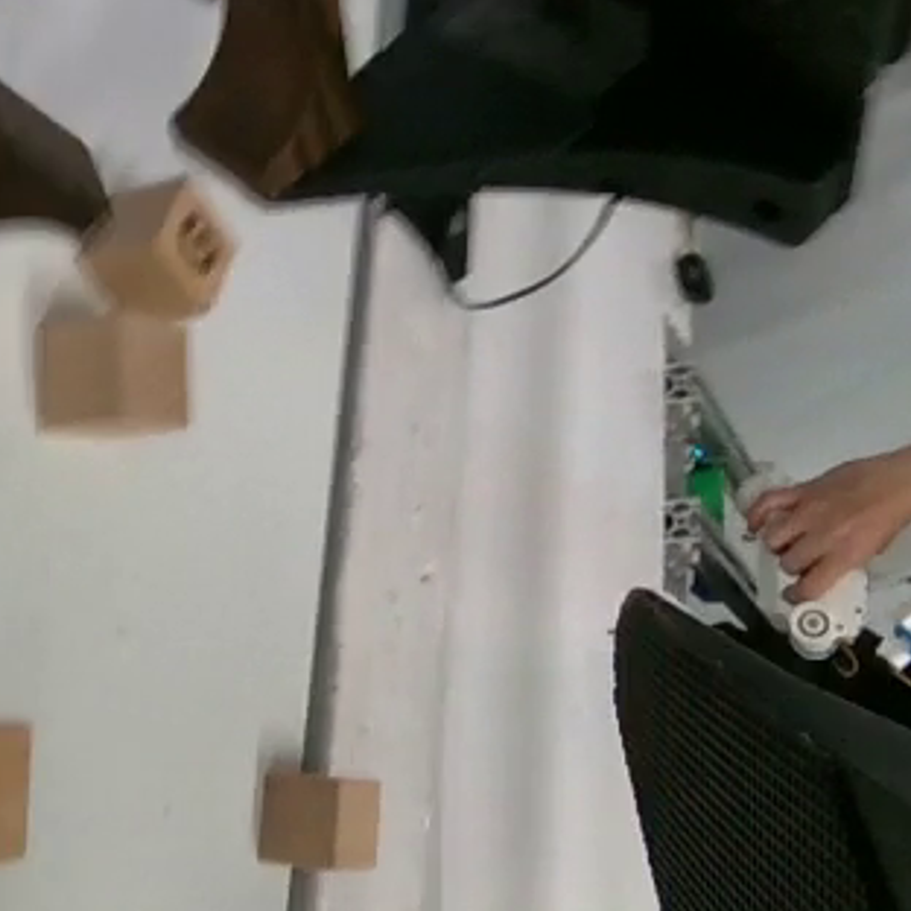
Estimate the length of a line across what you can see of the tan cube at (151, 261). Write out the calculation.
Physical span ≈ 3.8 cm
Endpoints: (112, 297), (209, 209)
Apparent span = √((209 − 112)² + (297 − 209)²) = 131 px
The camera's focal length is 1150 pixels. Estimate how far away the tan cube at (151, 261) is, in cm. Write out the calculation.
Depth = focal length × physical span ÷ apparent span = 1150 × 3.8 ÷ 131 = 33.4 cm
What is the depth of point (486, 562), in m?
0.586
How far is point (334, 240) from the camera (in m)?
0.463
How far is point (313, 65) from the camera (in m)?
0.226
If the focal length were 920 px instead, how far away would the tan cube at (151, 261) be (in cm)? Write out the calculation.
Depth = focal length × physical span ÷ apparent span = 920 × 3.8 ÷ 131 = 26.7 cm
